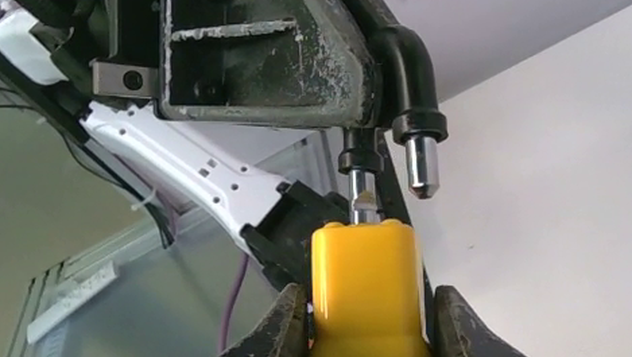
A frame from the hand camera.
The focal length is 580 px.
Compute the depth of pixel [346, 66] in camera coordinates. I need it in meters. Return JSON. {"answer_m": 0.125}
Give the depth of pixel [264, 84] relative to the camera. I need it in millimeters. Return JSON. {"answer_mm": 155}
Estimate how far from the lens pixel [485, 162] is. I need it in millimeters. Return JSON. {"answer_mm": 597}
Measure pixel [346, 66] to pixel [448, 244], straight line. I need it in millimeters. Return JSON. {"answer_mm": 451}
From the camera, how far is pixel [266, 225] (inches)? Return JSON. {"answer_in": 18.3}
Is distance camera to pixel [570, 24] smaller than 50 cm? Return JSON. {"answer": false}
